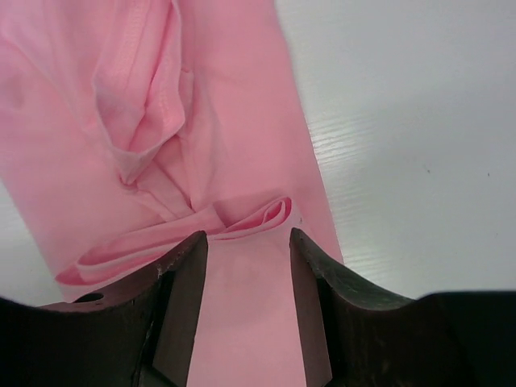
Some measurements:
After going 28 centimetres forward, am I still short of the pink t-shirt @ (234,104)? Nope.
Relative to my fingertips, how far to the side is the pink t-shirt @ (234,104)? Tell me briefly. Just about 1.3 centimetres to the left.
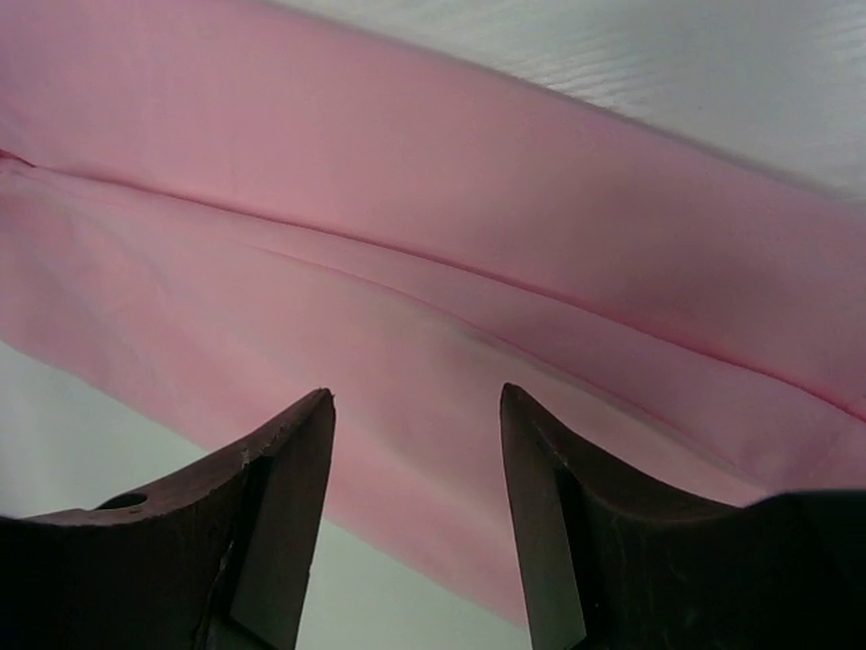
After going 10 centimetres forward, am I still short of the pink t-shirt @ (407,218)? Nope.
Relative to my fingertips, how far to the side is the pink t-shirt @ (407,218)? Tell me briefly. Just about 0.3 centimetres to the left.
